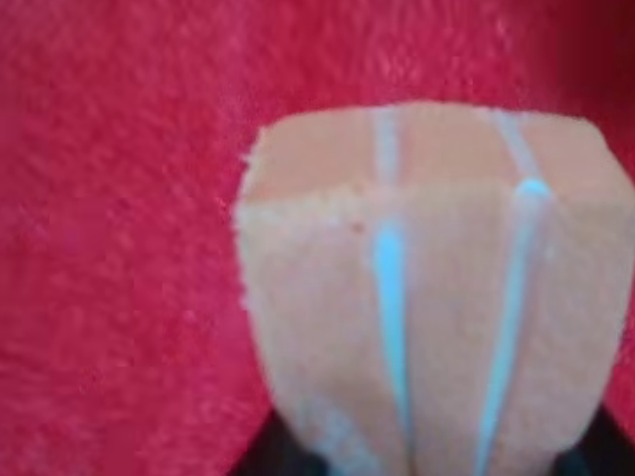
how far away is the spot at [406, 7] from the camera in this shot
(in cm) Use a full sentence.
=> In this image, the depth of the spot at [406, 7] is roughly 19.5 cm.
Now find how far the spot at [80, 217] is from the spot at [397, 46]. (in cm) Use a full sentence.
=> Between the spot at [397, 46] and the spot at [80, 217], the distance is 7.4 cm.
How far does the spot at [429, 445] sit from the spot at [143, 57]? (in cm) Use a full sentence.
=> Between the spot at [143, 57] and the spot at [429, 445], the distance is 13.1 cm.
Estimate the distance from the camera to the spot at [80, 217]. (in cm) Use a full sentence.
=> Looking through the camera, the spot at [80, 217] is about 22.2 cm away.
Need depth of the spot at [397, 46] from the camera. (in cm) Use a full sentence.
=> Relative to the camera, the spot at [397, 46] sits at a depth of 19.9 cm.
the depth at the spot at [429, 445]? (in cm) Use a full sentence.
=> As far as I can tell, the spot at [429, 445] is 9.3 cm from the camera.
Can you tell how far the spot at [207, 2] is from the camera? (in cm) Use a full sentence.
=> The camera is separated from the spot at [207, 2] by 19.9 cm.
